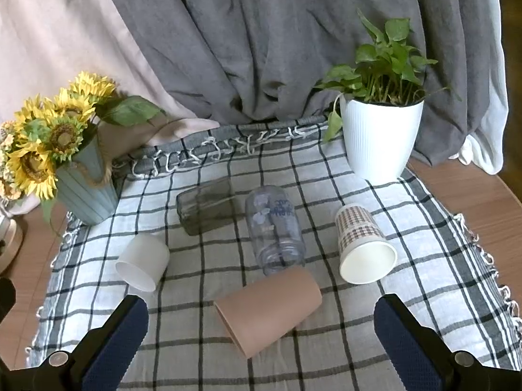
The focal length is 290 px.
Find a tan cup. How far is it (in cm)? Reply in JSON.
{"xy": [257, 314], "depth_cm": 28.3}
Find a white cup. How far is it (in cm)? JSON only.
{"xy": [141, 265], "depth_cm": 36.1}
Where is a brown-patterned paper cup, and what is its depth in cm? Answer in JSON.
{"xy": [368, 256], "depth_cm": 32.8}
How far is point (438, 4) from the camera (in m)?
0.312
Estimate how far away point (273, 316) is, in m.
0.288
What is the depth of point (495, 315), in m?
0.273
